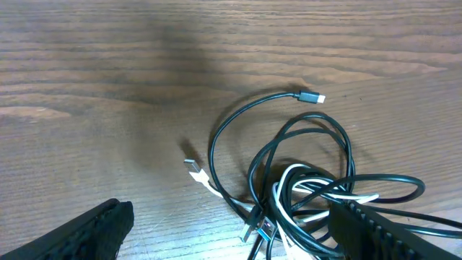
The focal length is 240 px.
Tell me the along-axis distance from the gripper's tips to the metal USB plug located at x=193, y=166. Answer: 9.4 cm
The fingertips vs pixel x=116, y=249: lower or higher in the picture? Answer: higher
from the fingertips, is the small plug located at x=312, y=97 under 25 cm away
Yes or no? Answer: yes
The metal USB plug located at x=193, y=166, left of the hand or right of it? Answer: left
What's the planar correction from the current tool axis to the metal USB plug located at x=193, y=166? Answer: 3.2 cm to the left and 4.2 cm down
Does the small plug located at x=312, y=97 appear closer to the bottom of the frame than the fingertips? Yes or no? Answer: no
